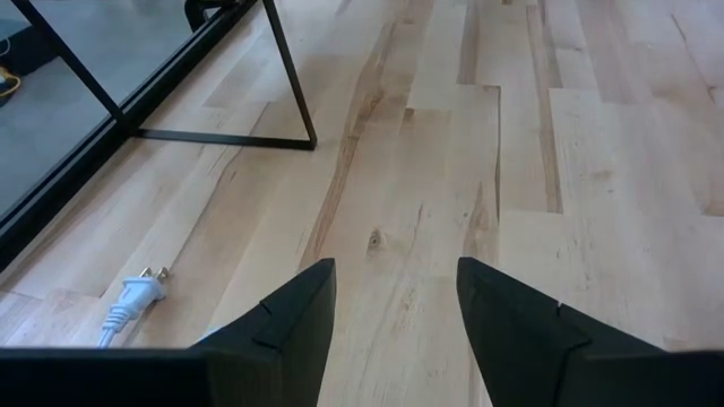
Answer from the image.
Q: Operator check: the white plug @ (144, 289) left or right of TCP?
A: From what I can see, left.
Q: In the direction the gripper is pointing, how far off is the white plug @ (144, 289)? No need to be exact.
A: 0.10 m more.
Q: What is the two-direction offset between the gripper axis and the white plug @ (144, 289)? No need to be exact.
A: Go 0.15 m left and 0.07 m down.
